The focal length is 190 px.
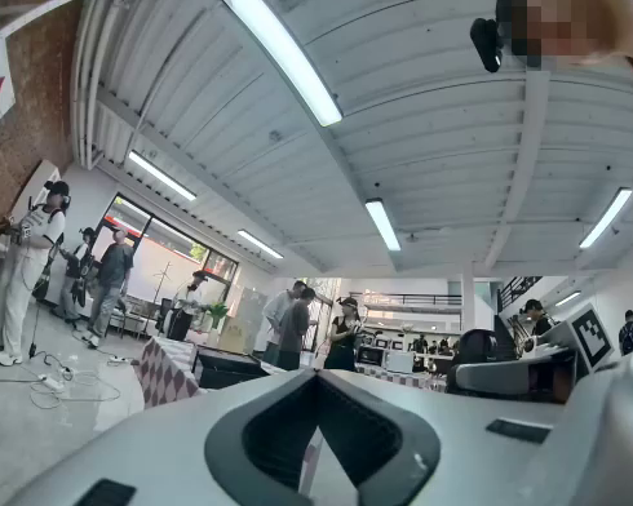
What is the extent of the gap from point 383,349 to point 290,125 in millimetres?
3075

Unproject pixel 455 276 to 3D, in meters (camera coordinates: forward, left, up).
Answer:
(3.738, -3.069, -0.493)

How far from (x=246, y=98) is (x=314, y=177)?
4.135ft

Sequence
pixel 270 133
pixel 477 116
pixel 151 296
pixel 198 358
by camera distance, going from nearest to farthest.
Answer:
1. pixel 198 358
2. pixel 477 116
3. pixel 270 133
4. pixel 151 296

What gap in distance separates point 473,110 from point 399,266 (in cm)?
353.7

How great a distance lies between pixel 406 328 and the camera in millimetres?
2220

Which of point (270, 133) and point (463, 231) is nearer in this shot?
point (270, 133)

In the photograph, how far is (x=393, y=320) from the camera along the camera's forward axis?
4180mm

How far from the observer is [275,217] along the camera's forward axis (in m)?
3.675

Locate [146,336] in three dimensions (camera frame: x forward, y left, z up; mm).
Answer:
(3066, 3504, -1645)

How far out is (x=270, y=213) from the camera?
3.587 m

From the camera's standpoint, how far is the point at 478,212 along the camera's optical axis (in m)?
2.311

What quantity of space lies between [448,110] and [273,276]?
17.025 feet

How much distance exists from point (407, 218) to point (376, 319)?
2.551m

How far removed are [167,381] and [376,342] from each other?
3.654 m

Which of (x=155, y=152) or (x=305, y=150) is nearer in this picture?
(x=305, y=150)

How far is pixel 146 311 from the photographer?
10.704 ft

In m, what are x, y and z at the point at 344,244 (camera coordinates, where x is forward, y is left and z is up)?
(4.033, -0.577, 0.179)

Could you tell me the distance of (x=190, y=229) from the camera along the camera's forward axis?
433.7 centimetres

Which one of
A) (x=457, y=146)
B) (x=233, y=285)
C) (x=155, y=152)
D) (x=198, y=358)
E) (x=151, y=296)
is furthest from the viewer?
(x=233, y=285)

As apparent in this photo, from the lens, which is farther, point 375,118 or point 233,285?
point 233,285

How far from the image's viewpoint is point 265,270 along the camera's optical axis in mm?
5553

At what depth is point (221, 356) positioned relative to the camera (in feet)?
2.095
